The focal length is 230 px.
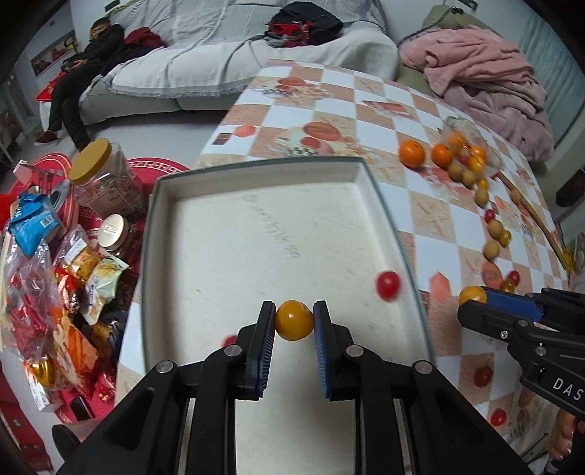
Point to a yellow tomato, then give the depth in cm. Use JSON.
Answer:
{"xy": [294, 320], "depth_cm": 10.9}

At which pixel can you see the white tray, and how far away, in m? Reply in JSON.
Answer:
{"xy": [255, 238], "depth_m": 0.196}

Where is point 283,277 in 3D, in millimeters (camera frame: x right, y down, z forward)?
(-9, 23, 183)

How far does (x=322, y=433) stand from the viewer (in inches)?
5.18

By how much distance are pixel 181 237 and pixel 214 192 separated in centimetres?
5.7

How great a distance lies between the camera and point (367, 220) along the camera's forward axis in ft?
0.711

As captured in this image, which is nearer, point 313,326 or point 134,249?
point 313,326

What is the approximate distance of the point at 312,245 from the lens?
0.198 metres

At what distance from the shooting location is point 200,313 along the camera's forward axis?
0.165 m

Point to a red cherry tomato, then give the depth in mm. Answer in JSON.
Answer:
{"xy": [387, 285], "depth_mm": 172}

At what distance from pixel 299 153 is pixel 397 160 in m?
0.133

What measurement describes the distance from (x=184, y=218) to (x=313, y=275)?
5.29 inches

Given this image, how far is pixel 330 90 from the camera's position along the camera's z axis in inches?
13.15

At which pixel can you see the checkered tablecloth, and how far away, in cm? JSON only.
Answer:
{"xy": [329, 95], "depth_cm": 32.5}

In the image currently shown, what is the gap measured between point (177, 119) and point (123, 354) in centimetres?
142.1

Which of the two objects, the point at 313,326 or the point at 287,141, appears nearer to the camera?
the point at 313,326

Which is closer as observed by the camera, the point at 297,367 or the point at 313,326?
the point at 313,326

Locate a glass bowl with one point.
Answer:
(464, 143)

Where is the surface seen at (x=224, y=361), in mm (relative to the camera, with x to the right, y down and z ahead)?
(-26, 41, 73)

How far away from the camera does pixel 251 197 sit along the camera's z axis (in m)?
0.215

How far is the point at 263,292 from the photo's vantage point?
0.579 feet

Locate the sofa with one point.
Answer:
(152, 78)

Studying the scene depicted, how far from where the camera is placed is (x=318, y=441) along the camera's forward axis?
0.420 ft
